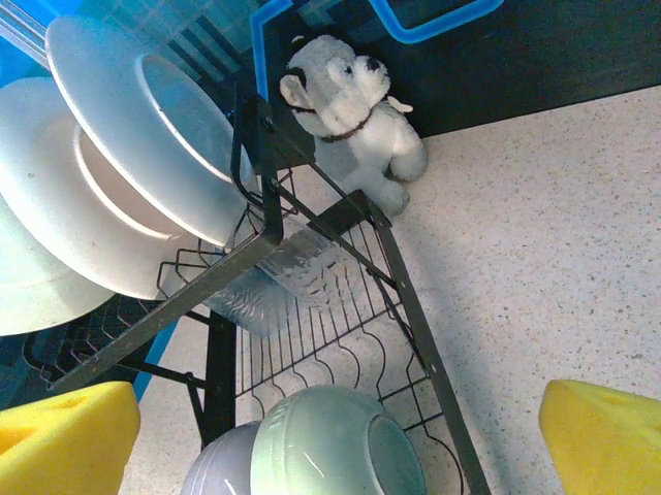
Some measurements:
Would a gripper entering from the left border of the photo reach the plate at (x=146, y=113) sooner than one entering from the right border?
[A] yes
[B] no
[A] yes
If someone looks at this photo as it is, which side, right or left, should they search for the plate at (x=146, y=113)?
[A] right
[B] left
[B] left
